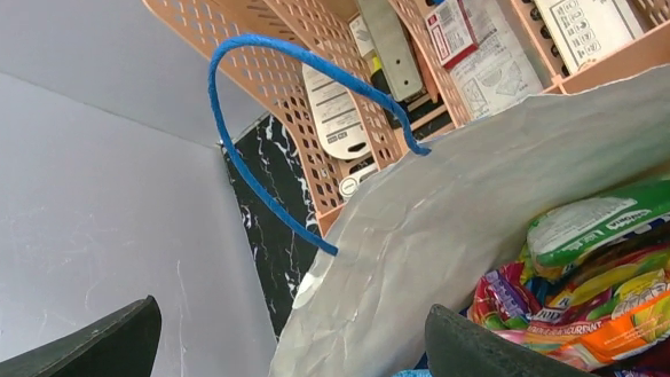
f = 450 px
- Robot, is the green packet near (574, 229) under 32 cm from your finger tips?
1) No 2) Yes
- 2
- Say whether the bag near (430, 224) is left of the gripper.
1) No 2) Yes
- 1
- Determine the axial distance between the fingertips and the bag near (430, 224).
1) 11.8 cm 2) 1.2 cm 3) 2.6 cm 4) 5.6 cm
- 1
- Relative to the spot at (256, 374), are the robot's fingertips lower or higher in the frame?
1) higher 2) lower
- 1
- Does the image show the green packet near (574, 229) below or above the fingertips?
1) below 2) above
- 2
